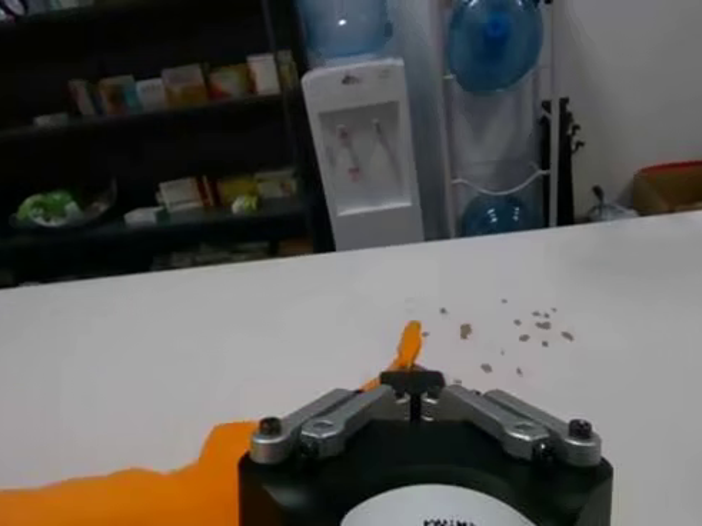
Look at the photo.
| the surface at column 656, row 130 z-depth | 5.4 feet |
| the surface at column 432, row 27 z-depth | 5.0 feet |
| the surface at column 219, row 166 z-depth | 6.2 feet |
| the surface at column 47, row 370 z-depth | 1.3 feet |
